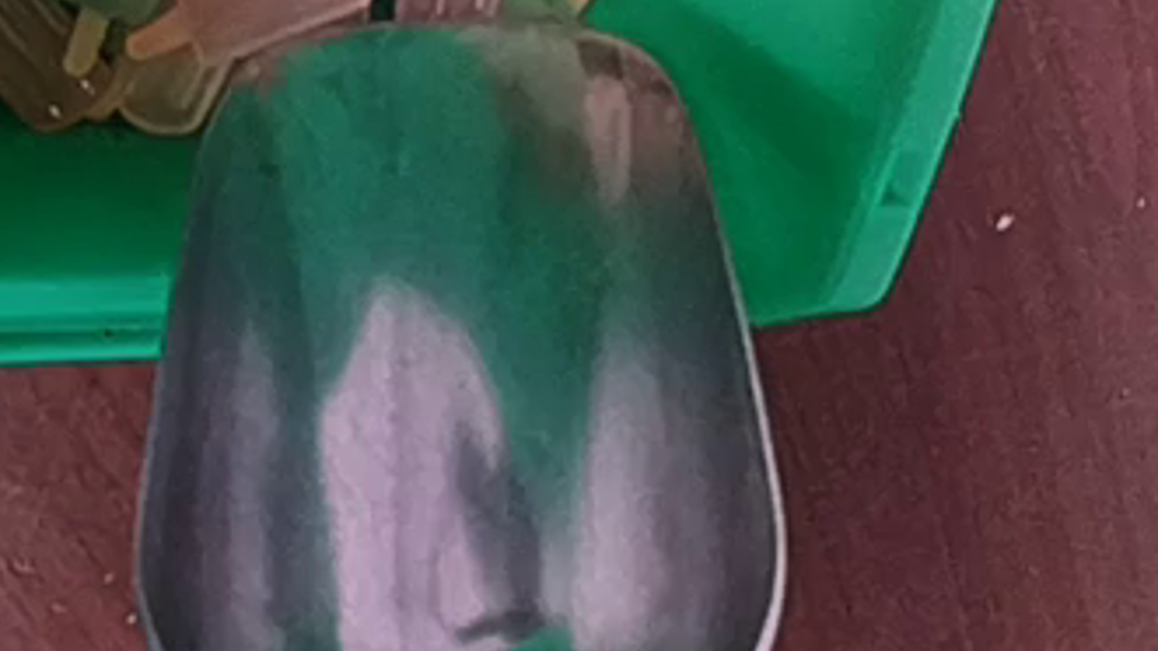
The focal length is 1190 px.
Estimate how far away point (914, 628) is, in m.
0.258
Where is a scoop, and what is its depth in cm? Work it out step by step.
Pixel: (463, 523)
Edge pixels: (141, 567), (781, 567)
Span in the image = 781 - 141 = 640 px
Real span ≈ 5.6 cm
Depth = focal length × real span / span in the image = 1190 × 5.6 / 640 = 10.4 cm
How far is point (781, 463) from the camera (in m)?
0.233
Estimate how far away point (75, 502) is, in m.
0.182
